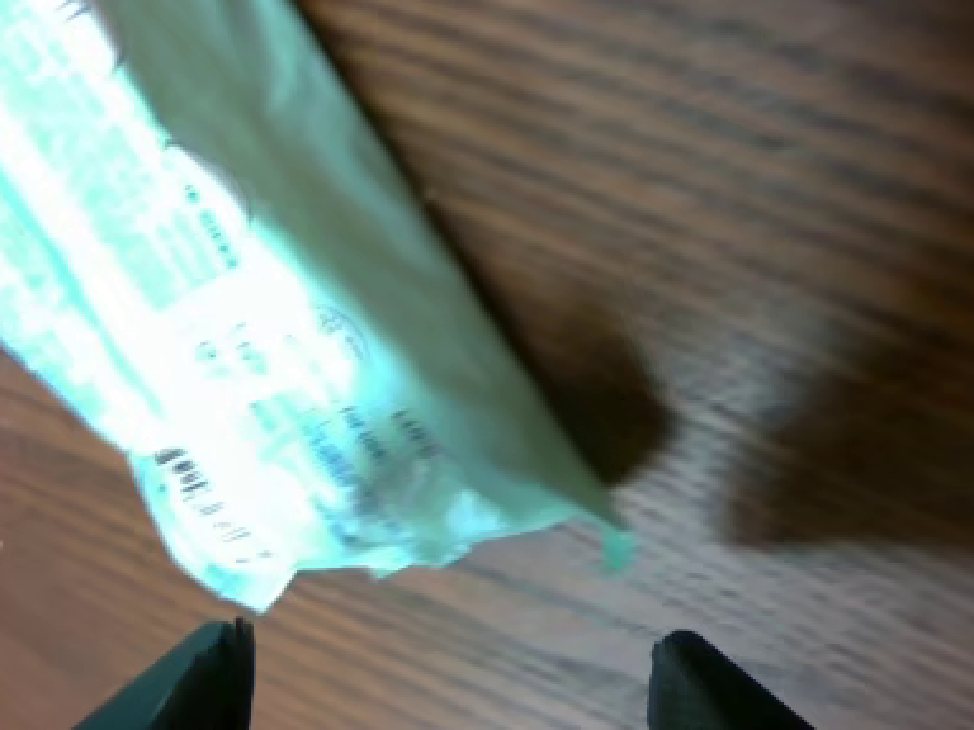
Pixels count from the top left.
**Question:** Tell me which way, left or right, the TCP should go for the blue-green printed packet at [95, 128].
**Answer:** Left

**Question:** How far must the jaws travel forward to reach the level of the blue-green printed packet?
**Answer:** 1.7 centimeters

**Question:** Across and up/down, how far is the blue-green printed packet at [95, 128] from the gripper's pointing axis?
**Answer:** Left by 3.8 centimeters / up by 5.8 centimeters

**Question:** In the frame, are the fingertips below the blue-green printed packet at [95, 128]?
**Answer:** Yes

